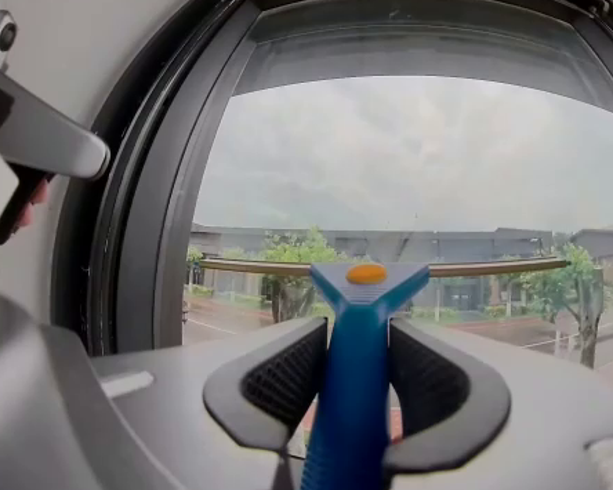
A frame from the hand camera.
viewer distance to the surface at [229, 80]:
33 cm
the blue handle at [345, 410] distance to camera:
8 cm
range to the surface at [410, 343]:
8 cm
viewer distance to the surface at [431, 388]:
6 cm
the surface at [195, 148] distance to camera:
30 cm
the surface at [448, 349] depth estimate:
6 cm
